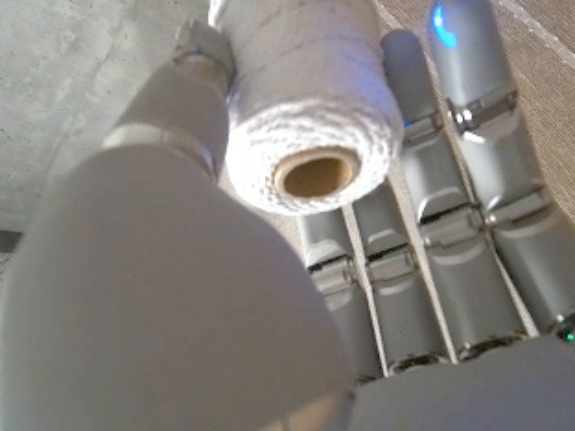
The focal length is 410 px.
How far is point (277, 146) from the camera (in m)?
0.109
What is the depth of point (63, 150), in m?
1.109
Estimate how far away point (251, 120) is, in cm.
10.5
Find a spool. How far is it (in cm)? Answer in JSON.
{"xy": [314, 96], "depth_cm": 10.0}
